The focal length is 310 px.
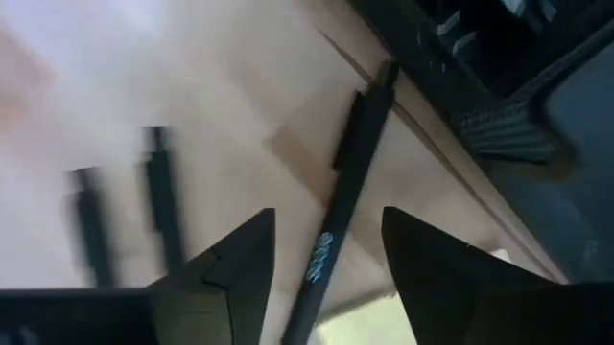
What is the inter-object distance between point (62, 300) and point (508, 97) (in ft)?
0.310

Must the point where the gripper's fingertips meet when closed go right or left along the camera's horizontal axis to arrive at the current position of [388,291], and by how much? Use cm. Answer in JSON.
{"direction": "right", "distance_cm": 2.3}

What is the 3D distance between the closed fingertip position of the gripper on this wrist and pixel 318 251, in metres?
0.022

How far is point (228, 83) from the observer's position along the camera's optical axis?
12.2 cm

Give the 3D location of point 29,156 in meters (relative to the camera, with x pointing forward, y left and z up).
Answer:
(0.132, 0.117, 0.006)

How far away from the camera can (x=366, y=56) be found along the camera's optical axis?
117mm

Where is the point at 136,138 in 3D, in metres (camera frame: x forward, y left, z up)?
(0.128, 0.069, 0.014)

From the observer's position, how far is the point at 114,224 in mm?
132

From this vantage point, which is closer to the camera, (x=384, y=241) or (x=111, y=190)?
(x=384, y=241)

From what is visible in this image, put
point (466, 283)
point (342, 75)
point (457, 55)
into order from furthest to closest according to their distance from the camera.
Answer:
point (342, 75) → point (457, 55) → point (466, 283)

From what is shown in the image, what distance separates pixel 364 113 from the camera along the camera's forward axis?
0.119 meters

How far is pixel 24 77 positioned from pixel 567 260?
225 mm

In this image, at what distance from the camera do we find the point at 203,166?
0.126m

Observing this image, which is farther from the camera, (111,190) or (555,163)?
(111,190)

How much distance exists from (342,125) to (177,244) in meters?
0.082

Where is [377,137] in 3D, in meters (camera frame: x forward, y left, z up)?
(0.119, -0.028, 0.013)

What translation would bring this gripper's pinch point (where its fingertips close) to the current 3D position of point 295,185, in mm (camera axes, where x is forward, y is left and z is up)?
(15, 14, 13)

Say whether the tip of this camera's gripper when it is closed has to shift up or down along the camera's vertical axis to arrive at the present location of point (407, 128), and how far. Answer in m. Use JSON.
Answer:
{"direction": "up", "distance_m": 0.035}

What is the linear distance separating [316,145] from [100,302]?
95mm

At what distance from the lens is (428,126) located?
11.8 centimetres

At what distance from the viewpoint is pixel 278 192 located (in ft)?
0.410

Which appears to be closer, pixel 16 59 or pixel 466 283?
pixel 466 283

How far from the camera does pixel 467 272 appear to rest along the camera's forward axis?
6.4 centimetres

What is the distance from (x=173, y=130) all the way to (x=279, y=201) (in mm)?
52

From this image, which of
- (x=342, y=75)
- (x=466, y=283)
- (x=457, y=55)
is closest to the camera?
(x=466, y=283)

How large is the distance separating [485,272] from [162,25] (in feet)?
0.441

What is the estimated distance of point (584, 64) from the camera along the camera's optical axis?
6.7 centimetres
